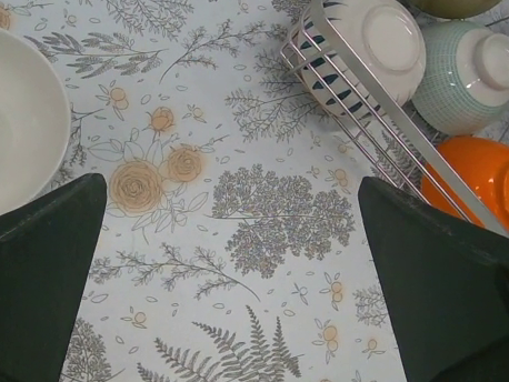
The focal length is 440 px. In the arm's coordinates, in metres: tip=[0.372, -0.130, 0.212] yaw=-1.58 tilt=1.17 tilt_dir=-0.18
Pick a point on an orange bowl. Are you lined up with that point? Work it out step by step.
Orange bowl: at (505, 179)
Going straight down, the gripper lands at: (137, 219)
Offset right in the image ≈ 0.271 m
Offset up in the image ≈ 0.034 m
Image right, in the arm's axes = (cos(yaw), sin(yaw)) = (cos(-1.58), sin(-1.58)) = (-0.009, -1.000)
Image up, in the arm's axes = (-sin(yaw), cos(yaw)) = (1.000, -0.009)
Move = offset right × image right + offset up × image up = 0.271 × (-0.009, -1.000) + 0.034 × (1.000, -0.009) = (0.032, -0.271) m
Target = tip + move = (0.372, -0.130) + (0.032, -0.271) = (0.404, -0.401) m
Length of the move = √(0.032² + (-0.271)²) = 0.273 m
Lined up (within 0.02 m)? 0.273 ≥ 0.02, so no
